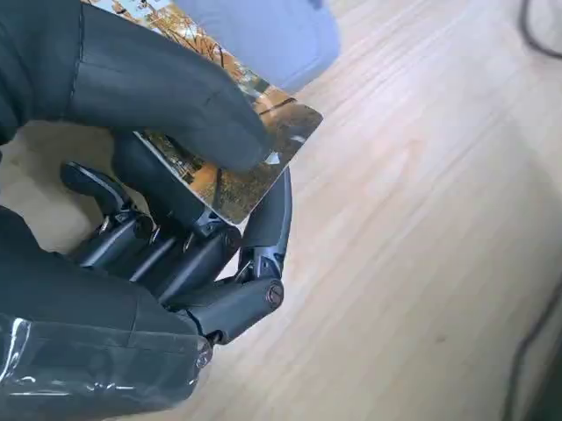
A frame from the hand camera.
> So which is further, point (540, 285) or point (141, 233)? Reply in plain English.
Point (540, 285), I'd say.
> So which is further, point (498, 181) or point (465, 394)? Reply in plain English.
Point (498, 181), I'd say.
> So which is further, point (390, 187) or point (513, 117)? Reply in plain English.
Point (513, 117), I'd say.
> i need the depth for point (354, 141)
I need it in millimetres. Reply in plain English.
Close to 223 mm.
